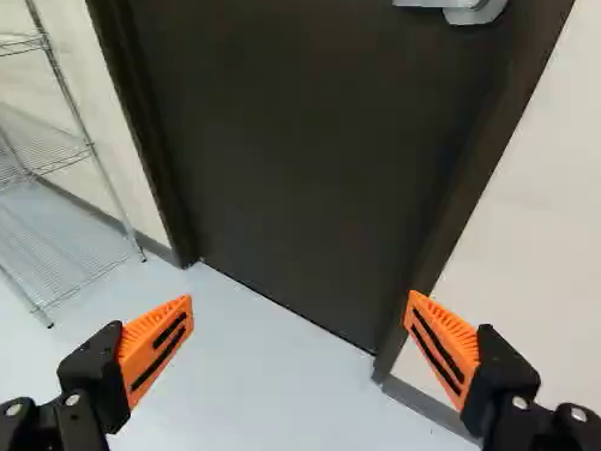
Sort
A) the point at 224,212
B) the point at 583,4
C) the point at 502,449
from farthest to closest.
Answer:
the point at 224,212 > the point at 583,4 > the point at 502,449

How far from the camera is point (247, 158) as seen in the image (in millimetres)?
799

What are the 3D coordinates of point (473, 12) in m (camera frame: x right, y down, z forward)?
(0.237, -0.293, 0.406)

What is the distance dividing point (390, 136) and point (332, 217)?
0.838 feet

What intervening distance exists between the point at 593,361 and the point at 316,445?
0.65 meters

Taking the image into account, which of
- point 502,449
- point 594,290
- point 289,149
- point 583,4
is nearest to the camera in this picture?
point 502,449

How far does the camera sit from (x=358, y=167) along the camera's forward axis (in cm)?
63.8

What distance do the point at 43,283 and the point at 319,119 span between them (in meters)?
1.28

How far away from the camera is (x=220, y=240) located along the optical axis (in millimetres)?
1102

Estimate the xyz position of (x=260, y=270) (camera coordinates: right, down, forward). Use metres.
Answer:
(-0.148, 0.170, 1.056)

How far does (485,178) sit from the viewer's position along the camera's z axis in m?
0.49

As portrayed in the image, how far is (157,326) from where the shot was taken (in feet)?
0.46

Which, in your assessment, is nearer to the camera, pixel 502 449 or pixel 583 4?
pixel 502 449

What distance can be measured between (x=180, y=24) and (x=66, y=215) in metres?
1.31

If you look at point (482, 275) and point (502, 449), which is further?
point (482, 275)

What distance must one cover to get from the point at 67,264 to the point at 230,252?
754mm

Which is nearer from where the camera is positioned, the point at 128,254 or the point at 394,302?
the point at 394,302

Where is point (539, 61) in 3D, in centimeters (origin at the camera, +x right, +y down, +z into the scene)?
(32.3, -22.1, 39.7)

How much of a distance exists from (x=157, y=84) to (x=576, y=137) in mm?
939

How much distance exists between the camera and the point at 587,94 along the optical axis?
15.25 inches

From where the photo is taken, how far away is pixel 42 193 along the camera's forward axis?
1.61 metres

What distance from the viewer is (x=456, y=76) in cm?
46.1

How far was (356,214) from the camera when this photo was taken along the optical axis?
2.306 ft
